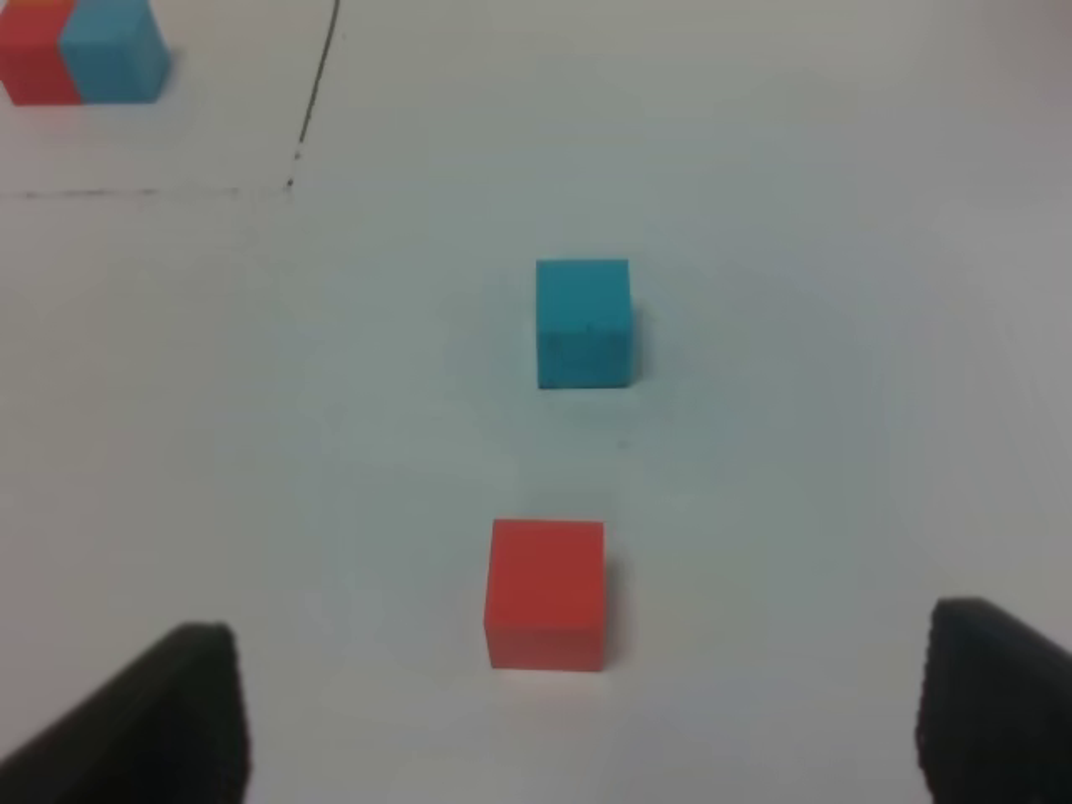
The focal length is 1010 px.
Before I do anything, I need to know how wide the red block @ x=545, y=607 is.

38mm

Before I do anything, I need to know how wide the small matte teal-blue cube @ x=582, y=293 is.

37mm

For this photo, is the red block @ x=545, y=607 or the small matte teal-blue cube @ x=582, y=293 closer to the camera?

The red block

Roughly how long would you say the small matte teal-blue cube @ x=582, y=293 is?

52mm

